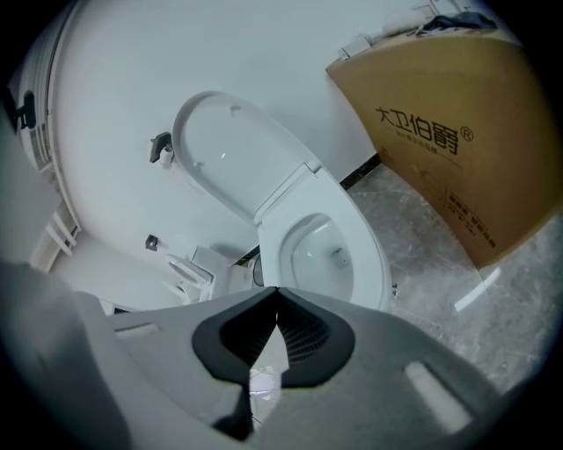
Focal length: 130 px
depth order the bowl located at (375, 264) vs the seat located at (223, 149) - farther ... seat
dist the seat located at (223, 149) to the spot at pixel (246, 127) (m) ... 0.12
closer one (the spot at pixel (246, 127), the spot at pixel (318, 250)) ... spot at pixel (246, 127)
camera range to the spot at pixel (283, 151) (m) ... 0.44
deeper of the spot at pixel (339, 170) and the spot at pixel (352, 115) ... spot at pixel (339, 170)
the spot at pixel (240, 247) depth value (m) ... 1.30
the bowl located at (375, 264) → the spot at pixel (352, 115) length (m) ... 0.74
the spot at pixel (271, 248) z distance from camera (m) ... 0.51
